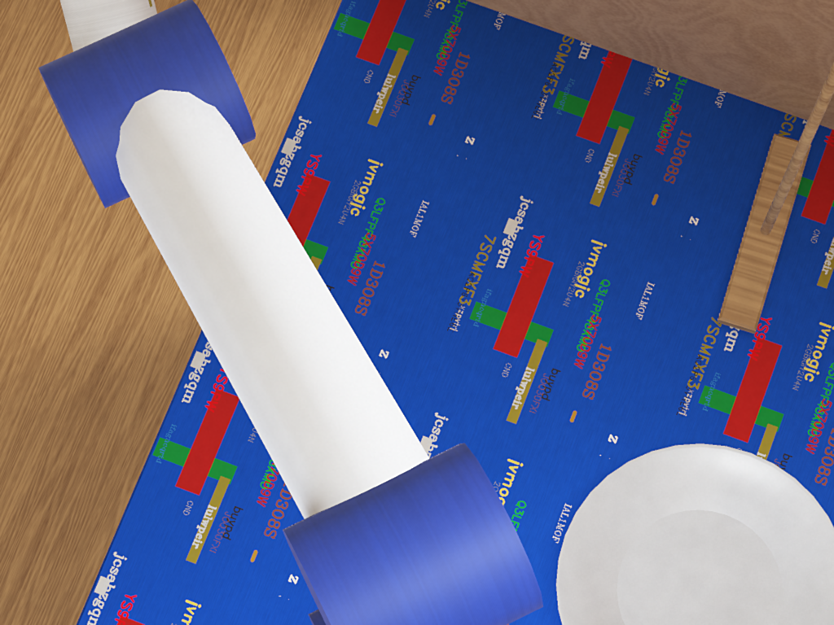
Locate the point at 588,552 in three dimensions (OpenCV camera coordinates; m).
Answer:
(0.128, 0.179, 1.733)

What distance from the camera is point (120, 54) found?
1425 millimetres

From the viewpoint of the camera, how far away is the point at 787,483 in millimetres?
1738

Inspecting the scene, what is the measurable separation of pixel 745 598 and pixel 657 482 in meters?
0.108

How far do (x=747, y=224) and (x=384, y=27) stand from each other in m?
0.331

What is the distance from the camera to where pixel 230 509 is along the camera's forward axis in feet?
5.771

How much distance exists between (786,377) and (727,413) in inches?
2.13

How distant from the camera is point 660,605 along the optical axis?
5.686ft

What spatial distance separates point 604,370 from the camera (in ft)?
5.863

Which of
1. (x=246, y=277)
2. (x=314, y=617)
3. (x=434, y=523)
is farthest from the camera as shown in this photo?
(x=314, y=617)

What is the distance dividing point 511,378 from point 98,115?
491 mm

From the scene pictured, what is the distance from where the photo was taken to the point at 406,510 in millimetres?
1183

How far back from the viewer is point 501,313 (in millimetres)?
1800

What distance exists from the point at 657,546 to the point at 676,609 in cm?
5.0

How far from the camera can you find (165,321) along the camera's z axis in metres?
2.746

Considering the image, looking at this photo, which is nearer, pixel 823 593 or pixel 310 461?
pixel 310 461

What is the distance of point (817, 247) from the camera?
5.949 ft

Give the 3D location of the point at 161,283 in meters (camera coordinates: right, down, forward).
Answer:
(-0.303, -0.034, 2.759)

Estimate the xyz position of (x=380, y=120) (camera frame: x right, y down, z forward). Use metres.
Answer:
(-0.029, -0.152, 1.845)

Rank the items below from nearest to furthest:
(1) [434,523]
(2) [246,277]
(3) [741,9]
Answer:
(1) [434,523] → (2) [246,277] → (3) [741,9]

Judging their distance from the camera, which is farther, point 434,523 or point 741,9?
point 741,9

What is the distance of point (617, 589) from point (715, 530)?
87mm

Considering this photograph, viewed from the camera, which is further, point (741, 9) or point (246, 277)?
point (741, 9)
